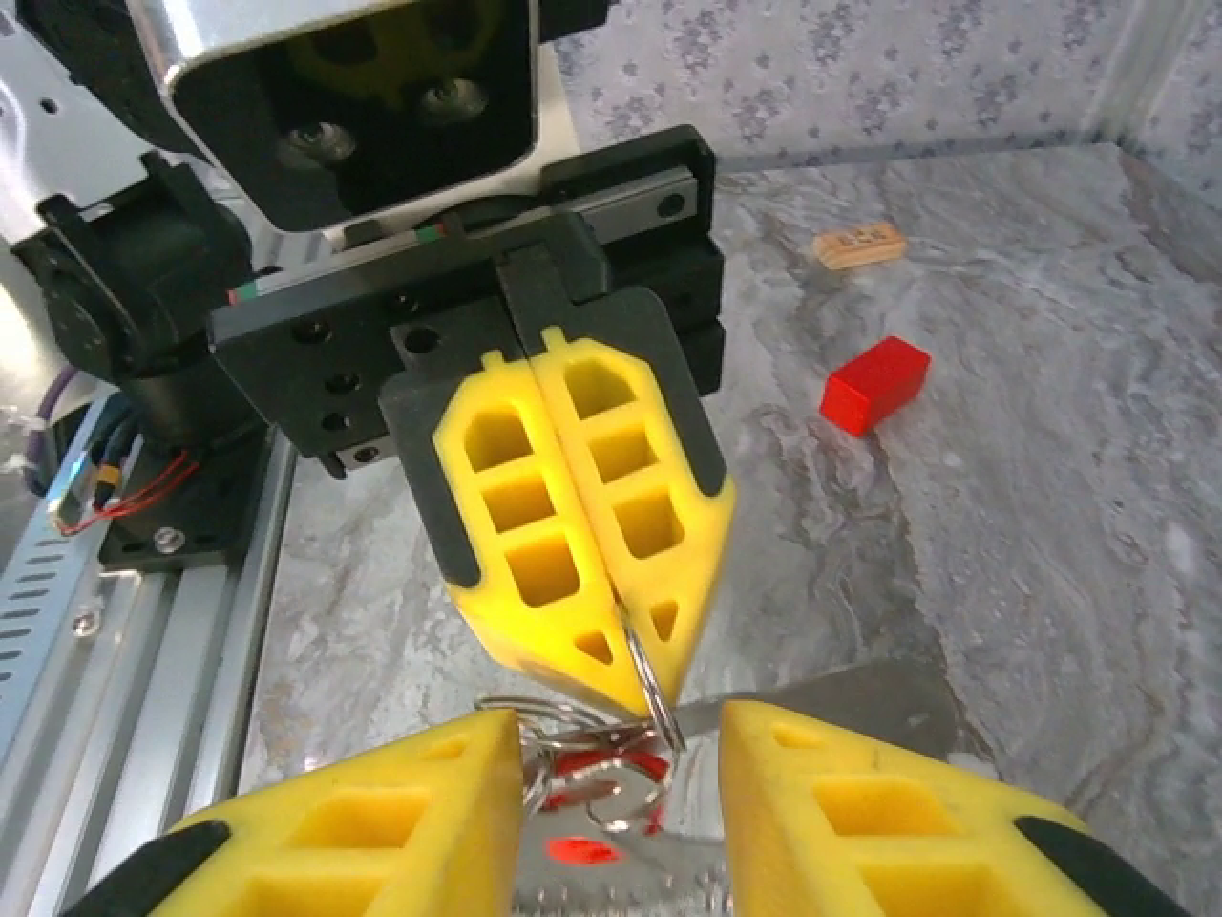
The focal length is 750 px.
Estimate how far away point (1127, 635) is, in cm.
33.8
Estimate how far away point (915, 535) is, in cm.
37.9
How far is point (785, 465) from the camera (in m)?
0.414
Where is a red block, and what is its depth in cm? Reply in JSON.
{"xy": [875, 383], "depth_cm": 41.6}
